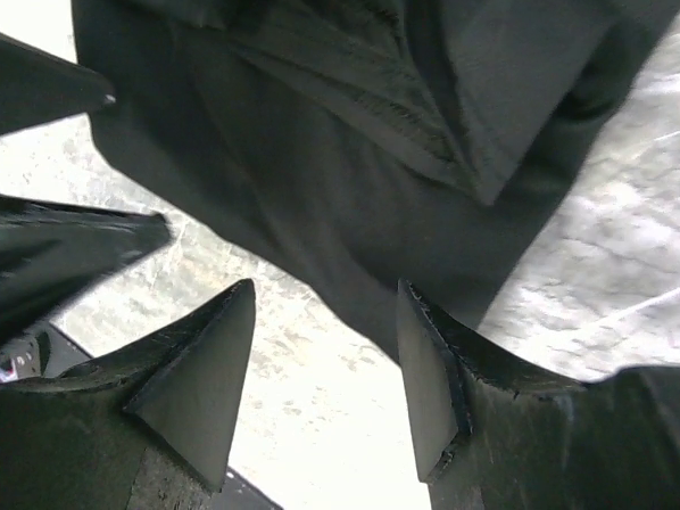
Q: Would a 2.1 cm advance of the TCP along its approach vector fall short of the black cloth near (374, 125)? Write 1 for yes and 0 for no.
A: 1
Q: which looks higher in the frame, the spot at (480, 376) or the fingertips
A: the fingertips
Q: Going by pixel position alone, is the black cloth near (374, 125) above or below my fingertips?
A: above
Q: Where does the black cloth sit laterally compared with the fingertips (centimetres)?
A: 1.7 to the right
